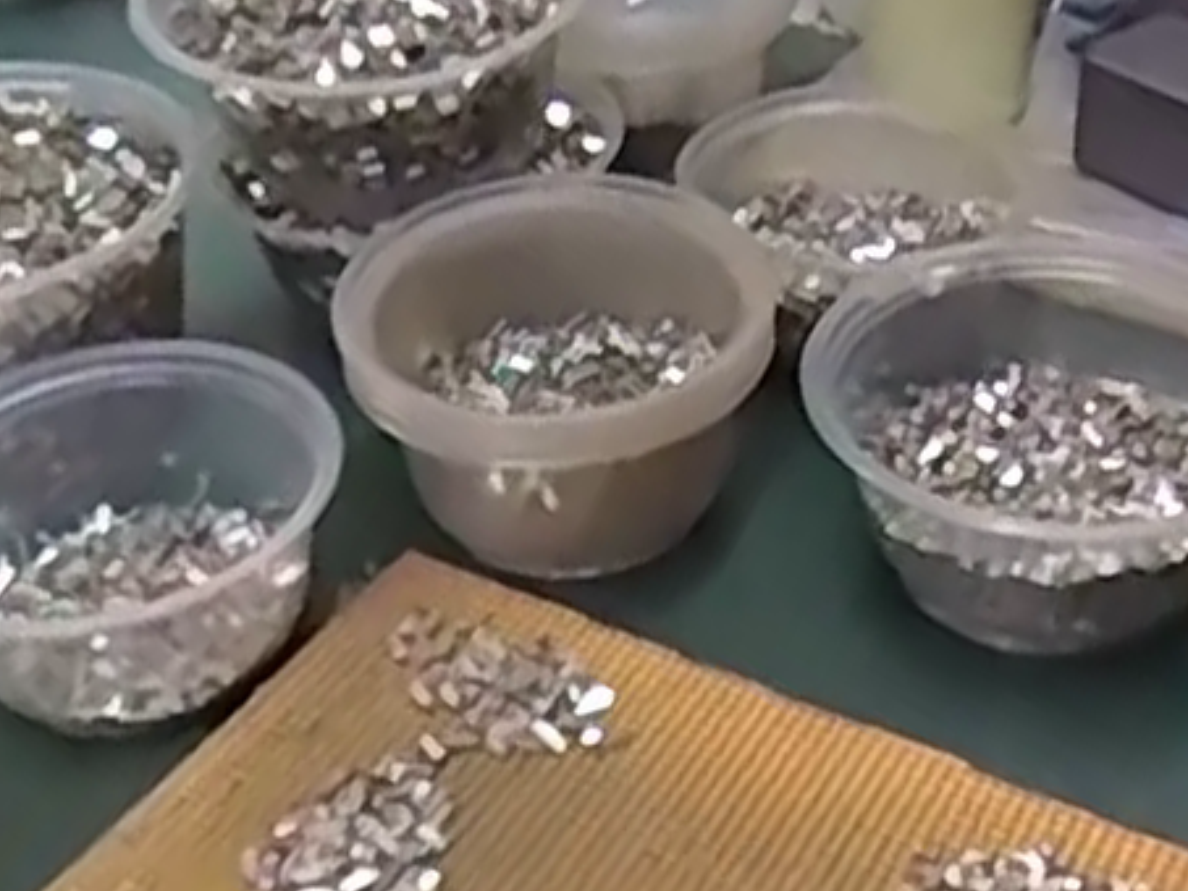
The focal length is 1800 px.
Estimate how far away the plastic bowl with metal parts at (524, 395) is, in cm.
51.0
